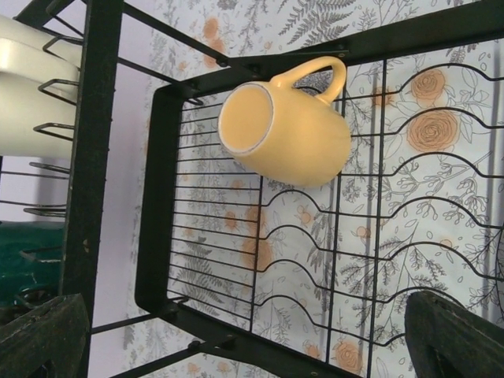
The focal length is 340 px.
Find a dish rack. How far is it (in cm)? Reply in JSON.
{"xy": [489, 20], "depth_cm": 22.7}
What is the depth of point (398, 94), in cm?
30.8
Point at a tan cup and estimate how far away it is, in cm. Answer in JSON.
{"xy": [283, 129], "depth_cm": 24.5}
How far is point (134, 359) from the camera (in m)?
0.543
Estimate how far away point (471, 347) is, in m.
0.067
